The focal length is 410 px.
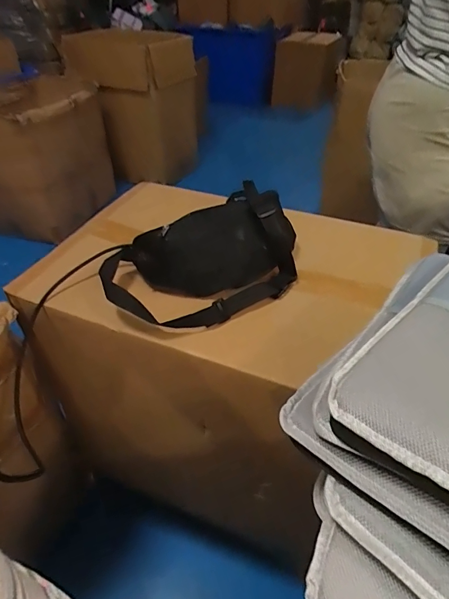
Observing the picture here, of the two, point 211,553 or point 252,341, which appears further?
point 211,553

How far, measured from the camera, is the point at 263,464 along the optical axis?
0.56m

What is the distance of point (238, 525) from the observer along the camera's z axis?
995mm

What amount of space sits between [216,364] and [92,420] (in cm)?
41.2

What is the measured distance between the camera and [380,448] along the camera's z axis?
247 mm

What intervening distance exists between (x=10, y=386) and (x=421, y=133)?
903 millimetres

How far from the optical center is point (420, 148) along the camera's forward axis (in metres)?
0.86

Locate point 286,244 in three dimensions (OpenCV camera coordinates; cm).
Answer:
(9.5, -8.5, 62.6)

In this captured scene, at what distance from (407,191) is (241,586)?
0.96 metres

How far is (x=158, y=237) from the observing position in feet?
1.91

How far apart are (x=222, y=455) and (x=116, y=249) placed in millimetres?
355

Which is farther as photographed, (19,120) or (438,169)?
(19,120)

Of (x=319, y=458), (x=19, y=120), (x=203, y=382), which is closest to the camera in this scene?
(x=319, y=458)

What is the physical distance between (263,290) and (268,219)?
0.10 metres

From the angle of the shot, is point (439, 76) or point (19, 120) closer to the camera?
point (439, 76)

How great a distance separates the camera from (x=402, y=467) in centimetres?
23.9

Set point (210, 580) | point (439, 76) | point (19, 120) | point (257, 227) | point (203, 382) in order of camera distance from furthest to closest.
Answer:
1. point (19, 120)
2. point (210, 580)
3. point (439, 76)
4. point (257, 227)
5. point (203, 382)

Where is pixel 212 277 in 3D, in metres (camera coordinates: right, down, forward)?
(-0.018, -0.032, 0.598)

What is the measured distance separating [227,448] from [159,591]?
0.51 m

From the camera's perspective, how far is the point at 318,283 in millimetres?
630

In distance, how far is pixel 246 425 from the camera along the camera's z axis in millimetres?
533

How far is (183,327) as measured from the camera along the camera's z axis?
537 millimetres

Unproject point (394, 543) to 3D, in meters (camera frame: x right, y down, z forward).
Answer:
(0.106, 0.152, 0.254)
